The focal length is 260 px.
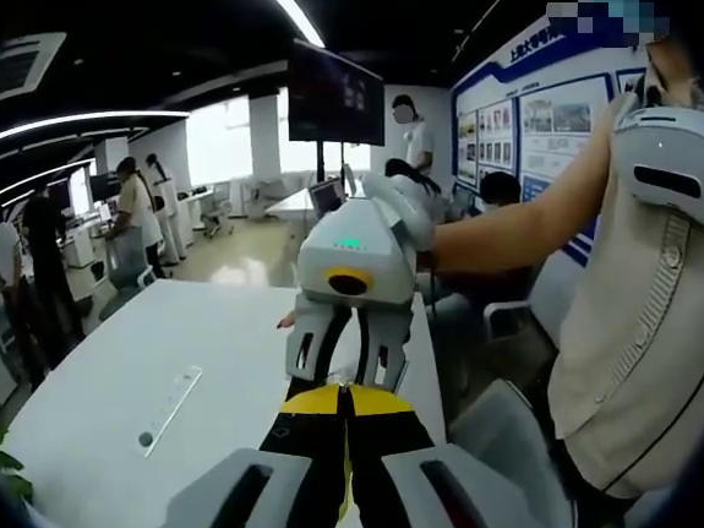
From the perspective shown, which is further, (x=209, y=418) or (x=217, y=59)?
(x=217, y=59)

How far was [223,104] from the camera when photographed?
413.5cm

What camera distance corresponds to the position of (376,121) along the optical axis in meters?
1.033

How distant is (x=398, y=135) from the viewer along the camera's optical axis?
4.195 metres

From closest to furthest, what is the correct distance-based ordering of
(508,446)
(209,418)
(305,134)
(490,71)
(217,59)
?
(508,446)
(209,418)
(305,134)
(490,71)
(217,59)

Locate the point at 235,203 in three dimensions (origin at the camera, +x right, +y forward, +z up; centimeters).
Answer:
(-229.5, 468.4, 119.2)

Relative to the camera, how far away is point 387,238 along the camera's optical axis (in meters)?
0.144

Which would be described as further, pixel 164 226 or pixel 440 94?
pixel 440 94

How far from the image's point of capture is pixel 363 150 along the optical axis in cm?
437.2

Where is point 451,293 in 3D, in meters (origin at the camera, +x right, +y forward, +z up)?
(0.505, 1.250, -0.149)

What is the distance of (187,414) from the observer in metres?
0.415

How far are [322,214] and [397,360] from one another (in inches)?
33.17

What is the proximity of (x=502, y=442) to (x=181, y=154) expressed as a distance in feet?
21.076

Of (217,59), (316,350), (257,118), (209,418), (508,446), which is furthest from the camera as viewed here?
(257,118)

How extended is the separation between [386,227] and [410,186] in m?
0.040

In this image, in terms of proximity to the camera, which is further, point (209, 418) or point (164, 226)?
point (164, 226)

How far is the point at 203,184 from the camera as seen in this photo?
461.6 cm

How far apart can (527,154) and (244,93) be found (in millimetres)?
4953

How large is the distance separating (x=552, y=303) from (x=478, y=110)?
8.608 feet

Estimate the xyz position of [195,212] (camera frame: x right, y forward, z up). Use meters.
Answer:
(-2.867, 4.077, 0.949)

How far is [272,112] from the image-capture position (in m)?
4.221

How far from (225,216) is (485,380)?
4627 millimetres

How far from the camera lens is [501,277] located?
3.386 ft
